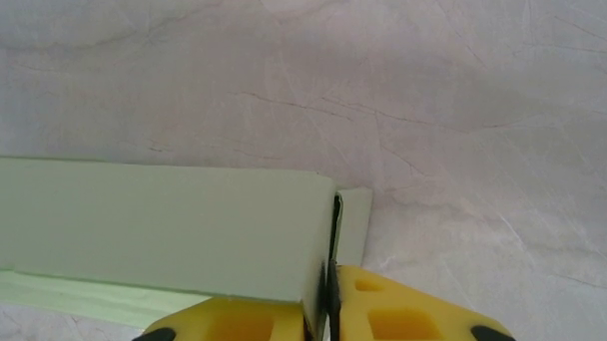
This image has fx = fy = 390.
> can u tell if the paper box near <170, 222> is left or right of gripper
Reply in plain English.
To center on the paper box near <170, 222>, the arm must translate left.
